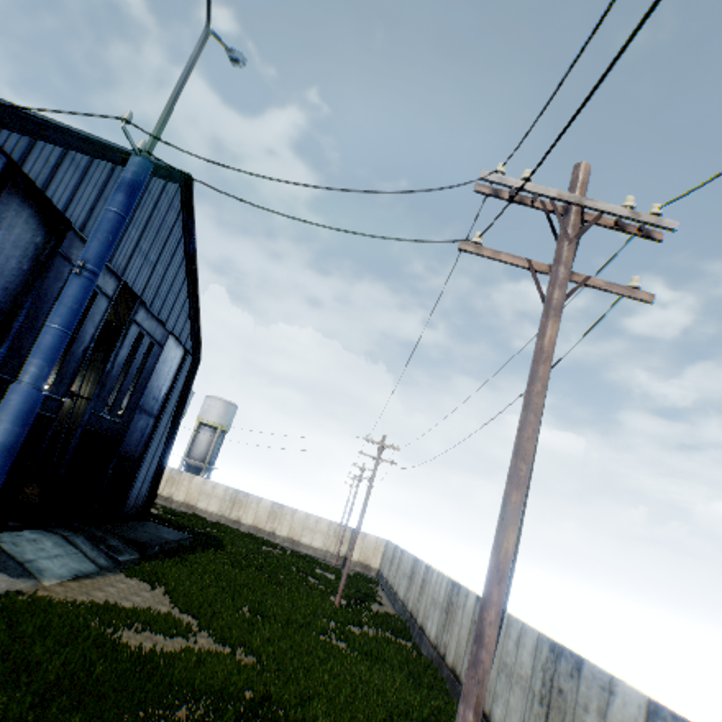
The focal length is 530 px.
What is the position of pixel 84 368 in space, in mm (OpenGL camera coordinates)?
(-18442, -456, -34025)

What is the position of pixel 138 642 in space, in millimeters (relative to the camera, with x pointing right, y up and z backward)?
(-6301, -7909, -14780)

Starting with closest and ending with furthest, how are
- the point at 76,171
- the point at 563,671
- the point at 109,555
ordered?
the point at 563,671 < the point at 76,171 < the point at 109,555

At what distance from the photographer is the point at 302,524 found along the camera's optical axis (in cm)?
5262

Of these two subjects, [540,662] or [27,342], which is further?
[27,342]

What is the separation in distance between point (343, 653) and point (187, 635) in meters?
6.30

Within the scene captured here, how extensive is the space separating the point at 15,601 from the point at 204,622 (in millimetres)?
6136

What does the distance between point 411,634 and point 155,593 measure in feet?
48.2

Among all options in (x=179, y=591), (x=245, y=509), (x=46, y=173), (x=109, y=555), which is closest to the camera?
(x=46, y=173)

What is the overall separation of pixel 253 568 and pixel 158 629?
15.7 m

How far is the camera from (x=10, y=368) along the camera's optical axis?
1654cm

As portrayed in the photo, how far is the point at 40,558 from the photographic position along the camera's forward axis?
18115 millimetres

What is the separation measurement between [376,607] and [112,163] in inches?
1185

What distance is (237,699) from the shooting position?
42.5 feet

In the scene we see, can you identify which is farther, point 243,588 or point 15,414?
point 243,588

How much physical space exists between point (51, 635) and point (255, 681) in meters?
5.21

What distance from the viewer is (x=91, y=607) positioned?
15.5 metres

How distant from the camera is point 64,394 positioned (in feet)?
65.9

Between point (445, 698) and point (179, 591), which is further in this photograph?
point (179, 591)

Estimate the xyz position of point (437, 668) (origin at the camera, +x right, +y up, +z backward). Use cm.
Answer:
(301, -1236, -2182)

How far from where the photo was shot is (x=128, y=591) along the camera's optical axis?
19.3m

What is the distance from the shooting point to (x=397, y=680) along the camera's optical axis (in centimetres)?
1864

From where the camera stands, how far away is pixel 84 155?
1706cm
